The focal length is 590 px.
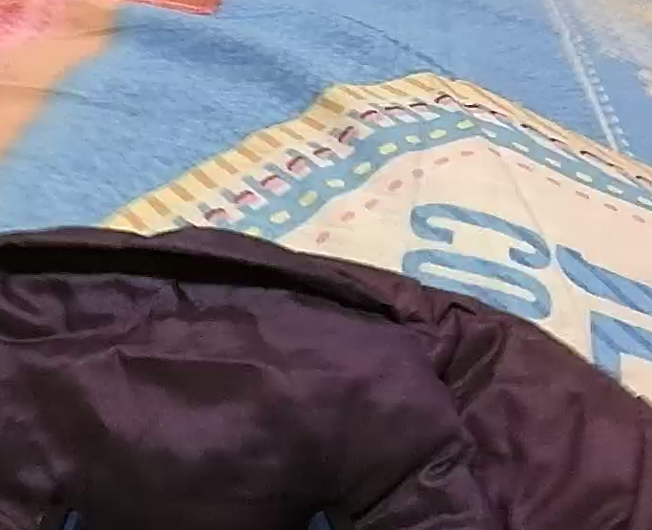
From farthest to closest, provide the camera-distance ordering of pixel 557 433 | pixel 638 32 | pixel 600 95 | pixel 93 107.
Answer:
pixel 638 32 → pixel 600 95 → pixel 93 107 → pixel 557 433

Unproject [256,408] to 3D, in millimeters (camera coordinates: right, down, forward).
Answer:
(-13, 26, 106)

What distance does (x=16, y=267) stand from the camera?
12.2cm

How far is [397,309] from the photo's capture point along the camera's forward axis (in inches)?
5.29

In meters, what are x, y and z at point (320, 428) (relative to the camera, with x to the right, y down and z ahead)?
(-0.001, 0.030, 0.108)

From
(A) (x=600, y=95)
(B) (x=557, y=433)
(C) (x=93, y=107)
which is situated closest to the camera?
(B) (x=557, y=433)

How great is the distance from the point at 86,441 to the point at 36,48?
23.8cm

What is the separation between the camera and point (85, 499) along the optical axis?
100 millimetres

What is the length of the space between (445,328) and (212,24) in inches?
8.30

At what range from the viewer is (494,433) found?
0.12 metres

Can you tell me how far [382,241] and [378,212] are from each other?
0.042ft

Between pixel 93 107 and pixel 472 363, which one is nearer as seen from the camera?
pixel 472 363

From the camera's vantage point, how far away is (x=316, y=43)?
27.1 cm

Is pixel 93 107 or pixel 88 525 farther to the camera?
pixel 93 107

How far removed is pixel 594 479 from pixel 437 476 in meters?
0.04

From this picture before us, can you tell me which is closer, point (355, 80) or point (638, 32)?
point (355, 80)

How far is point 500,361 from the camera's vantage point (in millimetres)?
133

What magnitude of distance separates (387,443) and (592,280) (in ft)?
0.36

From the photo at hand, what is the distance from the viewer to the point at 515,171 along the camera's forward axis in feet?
0.70

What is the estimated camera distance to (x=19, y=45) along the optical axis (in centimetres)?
26.3

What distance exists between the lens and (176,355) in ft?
0.36

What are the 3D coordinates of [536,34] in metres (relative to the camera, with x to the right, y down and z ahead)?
(0.135, -0.144, 0.329)

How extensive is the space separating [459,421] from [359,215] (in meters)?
0.09
